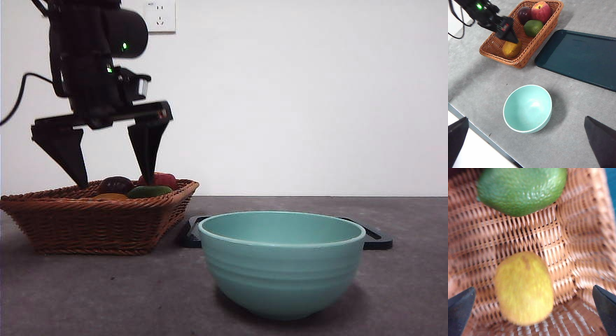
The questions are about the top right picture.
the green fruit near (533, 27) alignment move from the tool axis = right: 24mm / up: 55mm
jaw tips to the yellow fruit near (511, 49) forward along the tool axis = 410mm
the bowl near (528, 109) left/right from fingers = right: 4mm
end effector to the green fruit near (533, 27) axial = 439mm
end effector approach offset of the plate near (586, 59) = 330mm
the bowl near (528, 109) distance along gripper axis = 259mm
